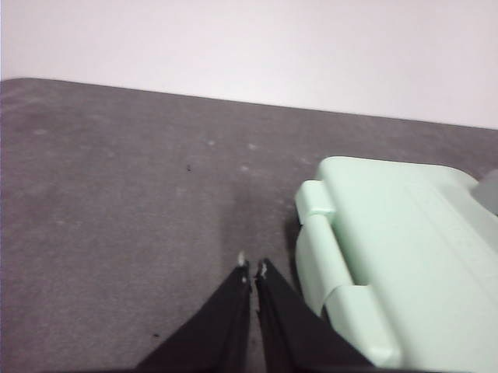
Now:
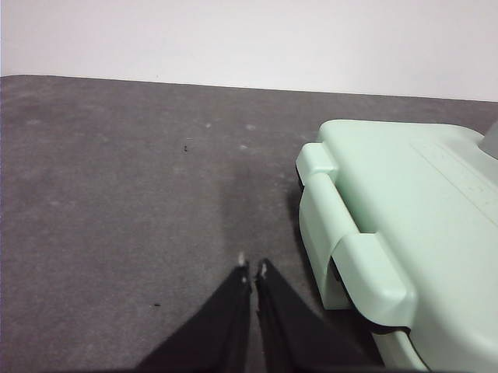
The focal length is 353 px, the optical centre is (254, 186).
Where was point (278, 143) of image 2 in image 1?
[279, 165]
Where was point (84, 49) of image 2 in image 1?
[93, 56]
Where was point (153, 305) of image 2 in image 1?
[153, 335]
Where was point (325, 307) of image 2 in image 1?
hidden
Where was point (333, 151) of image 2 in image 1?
[331, 192]
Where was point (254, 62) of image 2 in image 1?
[259, 78]
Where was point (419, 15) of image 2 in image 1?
[424, 42]
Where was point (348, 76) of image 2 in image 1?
[351, 97]
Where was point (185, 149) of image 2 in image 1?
[188, 168]
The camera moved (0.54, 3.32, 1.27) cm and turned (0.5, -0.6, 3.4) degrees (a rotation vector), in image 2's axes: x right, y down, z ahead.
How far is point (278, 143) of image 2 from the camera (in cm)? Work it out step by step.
In image 1: (279, 165)
Lens distortion: small
Corrected for the turn = (279, 165) rotated by (-0.5, 0.6, -3.4) degrees = (282, 167)
Shift in y = 167 - 143 = 24 px
Pixels from centre = 167 - 186 = -19 px
Depth = (focal length · move down - pixels from centre · move ahead) / shift = (353 · 3.32 - (-19) · 1.27) / 24 = (1171.96 - (-24.13)) / 24 = 1196.09 / 24 = 49.8 cm
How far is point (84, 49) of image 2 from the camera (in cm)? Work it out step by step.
In image 1: (93, 56)
Lens distortion: small
Corrected for the turn = (93, 56) rotated by (-0.5, 0.6, -3.4) degrees = (91, 70)
Shift in y = 70 - 49 = 21 px
Pixels from centre = 70 - 186 = -116 px
Depth = (focal length · move down - pixels from centre · move ahead) / shift = (353 · 3.32 - (-116) · 1.27) / 21 = (1171.96 - (-147.32)) / 21 = 1319.28 / 21 = 62.8 cm
